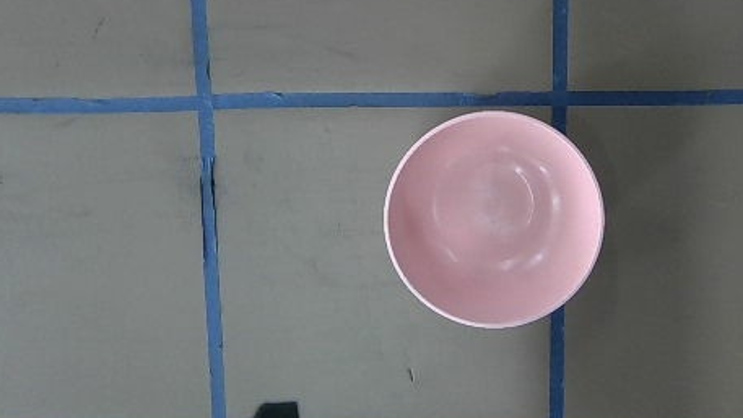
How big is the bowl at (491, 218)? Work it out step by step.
Physical size ~ 13.4 cm
Edges: (416, 296), (569, 143)
Size in the image = sqrt((569 - 416)**2 + (296 - 143)**2) = 216 px
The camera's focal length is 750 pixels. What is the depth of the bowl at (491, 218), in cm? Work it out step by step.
Distance from the camera = focal length * physical size / size in the image = 750 * 13.4 / 216 = 46.5 cm
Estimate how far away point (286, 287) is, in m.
0.525
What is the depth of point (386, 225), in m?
0.460
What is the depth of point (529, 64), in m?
0.503
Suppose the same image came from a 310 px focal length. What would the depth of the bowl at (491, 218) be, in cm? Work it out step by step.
Distance from the camera = focal length * physical size / size in the image = 310 * 13.4 / 216 = 19.2 cm
